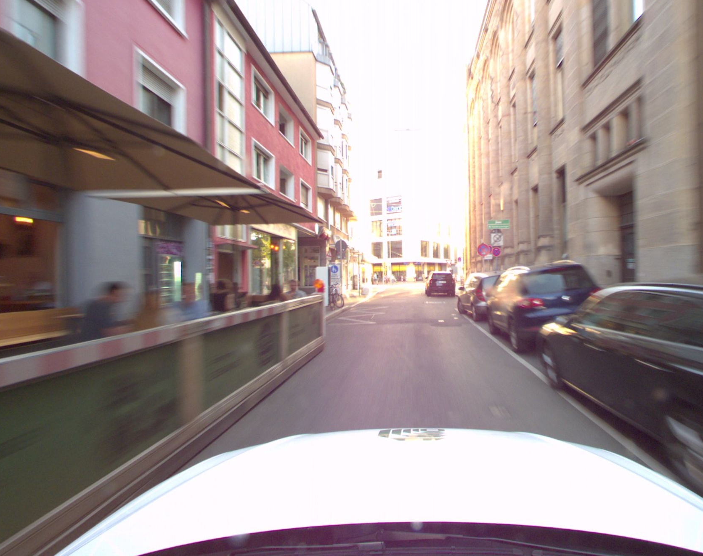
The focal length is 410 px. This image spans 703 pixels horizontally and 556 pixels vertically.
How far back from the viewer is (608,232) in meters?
10.9

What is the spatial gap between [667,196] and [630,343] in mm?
6301

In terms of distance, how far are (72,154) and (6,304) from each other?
15.8ft

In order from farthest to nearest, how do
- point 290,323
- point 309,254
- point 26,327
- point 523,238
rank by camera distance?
point 309,254 > point 523,238 > point 26,327 > point 290,323

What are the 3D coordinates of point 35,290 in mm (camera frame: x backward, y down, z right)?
(-8188, 219, -5584)

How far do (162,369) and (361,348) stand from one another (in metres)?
5.63

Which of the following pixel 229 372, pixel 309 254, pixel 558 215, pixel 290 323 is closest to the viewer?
pixel 229 372

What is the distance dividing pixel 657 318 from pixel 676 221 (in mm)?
5936

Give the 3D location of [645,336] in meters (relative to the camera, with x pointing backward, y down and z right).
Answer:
(-3.02, 0.47, 2.39)

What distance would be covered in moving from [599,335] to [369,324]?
942cm

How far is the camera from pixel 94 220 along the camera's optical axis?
27.2 ft

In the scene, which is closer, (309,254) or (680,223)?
(680,223)

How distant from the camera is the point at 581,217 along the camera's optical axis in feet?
38.5

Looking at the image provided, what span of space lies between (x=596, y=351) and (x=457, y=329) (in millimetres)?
7263

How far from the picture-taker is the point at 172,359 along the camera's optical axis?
3.68 meters

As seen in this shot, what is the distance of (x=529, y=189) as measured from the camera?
1919cm

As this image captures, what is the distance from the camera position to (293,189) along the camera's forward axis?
21209mm

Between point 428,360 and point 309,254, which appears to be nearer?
point 428,360

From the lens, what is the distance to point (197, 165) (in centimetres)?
514

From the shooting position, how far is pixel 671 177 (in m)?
7.37

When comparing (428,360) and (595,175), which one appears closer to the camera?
(428,360)

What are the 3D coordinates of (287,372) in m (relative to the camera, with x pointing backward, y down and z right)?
(-6.33, 1.40, -0.93)

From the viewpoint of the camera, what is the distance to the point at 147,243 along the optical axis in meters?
10.8
